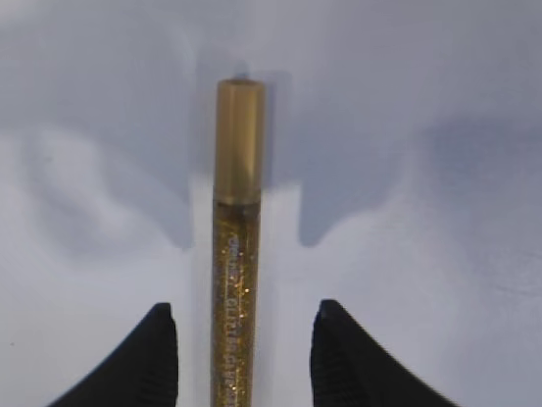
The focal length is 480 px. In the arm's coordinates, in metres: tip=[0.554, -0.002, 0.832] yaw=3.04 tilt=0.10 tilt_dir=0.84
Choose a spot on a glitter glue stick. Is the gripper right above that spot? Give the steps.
Glitter glue stick: pixel (236, 263)
Going straight down, the gripper lands at: (245, 260)
Gap right in the picture ≈ -0.003 m
Gap up in the picture ≈ 0.000 m
Picture right, in the arm's axes = (cos(yaw), sin(yaw)) = (cos(3.04), sin(3.04)) = (-0.995, 0.101)
Picture up, in the arm's axes = (-sin(yaw), cos(yaw)) = (-0.101, -0.995)
Move = gap right · picture right + gap up · picture up = -0.003 · (-0.995, 0.101) + 0.000 · (-0.101, -0.995) = (0.003, 0.000) m
Goal = tip + move = (0.554, -0.002) + (0.003, 0.000) = (0.557, -0.002) m
Distance to move = √(0.003² + 0.000²) = 0.003 m
Lined up (within 0.02 m)? 0.003 < 0.02, so yes
